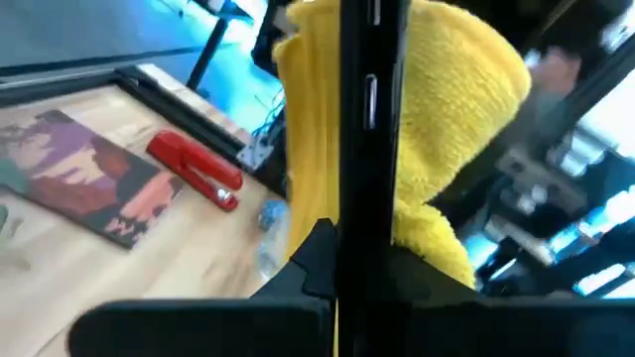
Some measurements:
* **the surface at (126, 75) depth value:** 0.703 meters.
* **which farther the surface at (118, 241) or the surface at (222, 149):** The surface at (222, 149).
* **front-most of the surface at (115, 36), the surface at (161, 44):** The surface at (115, 36).
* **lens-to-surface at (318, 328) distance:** 0.035 meters.
